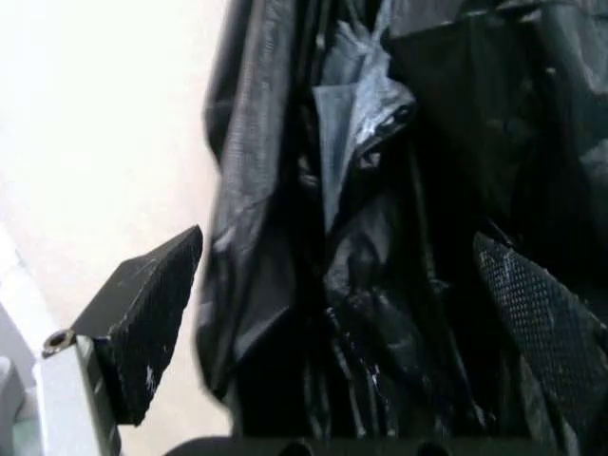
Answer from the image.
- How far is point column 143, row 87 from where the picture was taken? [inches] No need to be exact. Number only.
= 10
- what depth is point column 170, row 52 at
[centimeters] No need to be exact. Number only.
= 24
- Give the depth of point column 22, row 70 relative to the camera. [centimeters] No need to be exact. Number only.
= 31
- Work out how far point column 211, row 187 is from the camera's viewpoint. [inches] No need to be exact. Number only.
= 11
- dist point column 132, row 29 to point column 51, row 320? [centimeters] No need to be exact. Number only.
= 40
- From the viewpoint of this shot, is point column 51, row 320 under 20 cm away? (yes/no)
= No
